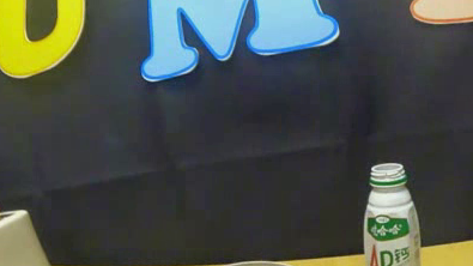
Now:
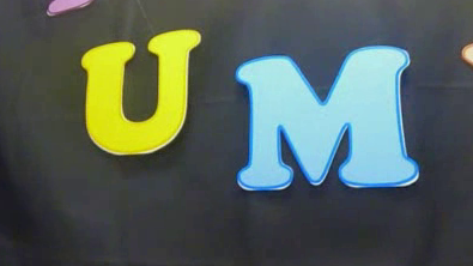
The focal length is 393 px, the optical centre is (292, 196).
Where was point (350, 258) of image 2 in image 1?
[276, 144]
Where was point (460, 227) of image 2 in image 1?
[404, 94]
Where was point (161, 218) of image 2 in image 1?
[70, 135]
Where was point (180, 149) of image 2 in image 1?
[84, 57]
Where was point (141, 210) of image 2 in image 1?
[51, 130]
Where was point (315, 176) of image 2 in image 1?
[222, 51]
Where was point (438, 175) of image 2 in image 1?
[369, 38]
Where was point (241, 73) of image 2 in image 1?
out of view
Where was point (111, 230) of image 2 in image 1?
[26, 160]
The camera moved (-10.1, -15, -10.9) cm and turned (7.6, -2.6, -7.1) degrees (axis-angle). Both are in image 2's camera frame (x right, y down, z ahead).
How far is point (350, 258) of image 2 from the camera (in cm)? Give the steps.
Match in image 1: (276, 144)
Lens distortion: too large to triangulate
Depth by eye ≈ 74.6 cm
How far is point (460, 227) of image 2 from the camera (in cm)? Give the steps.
Match in image 1: (404, 94)
Lens distortion: too large to triangulate
Depth by eye ≈ 70.7 cm
